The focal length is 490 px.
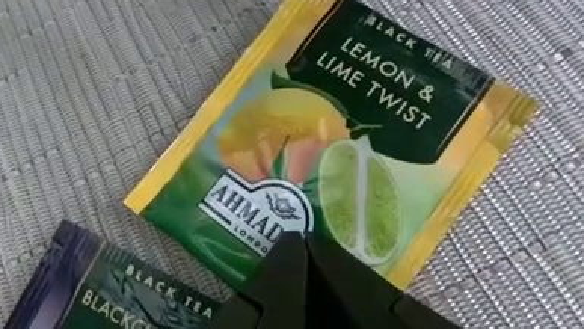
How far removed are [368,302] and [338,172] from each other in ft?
0.18

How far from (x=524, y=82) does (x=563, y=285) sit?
0.173ft

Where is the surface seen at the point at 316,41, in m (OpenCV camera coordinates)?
(0.006, -0.033, 0.134)

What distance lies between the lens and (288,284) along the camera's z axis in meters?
0.08

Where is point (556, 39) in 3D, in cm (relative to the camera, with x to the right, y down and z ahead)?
(7.2, -3.4, 13.8)

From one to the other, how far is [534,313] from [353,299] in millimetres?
67

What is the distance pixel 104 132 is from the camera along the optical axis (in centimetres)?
14.3

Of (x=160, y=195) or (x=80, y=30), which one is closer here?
(x=160, y=195)

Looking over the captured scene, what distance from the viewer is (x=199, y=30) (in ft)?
0.49

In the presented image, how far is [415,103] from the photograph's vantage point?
0.414 ft

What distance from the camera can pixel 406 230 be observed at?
0.388 feet

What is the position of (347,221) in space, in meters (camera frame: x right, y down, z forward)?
(0.013, 0.014, 0.119)

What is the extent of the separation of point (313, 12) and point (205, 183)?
5.7 centimetres

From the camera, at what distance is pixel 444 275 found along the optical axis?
12.2cm

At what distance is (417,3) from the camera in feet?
0.47

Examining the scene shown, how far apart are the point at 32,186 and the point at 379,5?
116mm

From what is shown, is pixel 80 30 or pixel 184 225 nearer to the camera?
pixel 184 225

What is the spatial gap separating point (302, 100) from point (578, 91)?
0.07m

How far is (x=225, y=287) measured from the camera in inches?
4.68

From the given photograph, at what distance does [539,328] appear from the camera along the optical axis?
116 mm
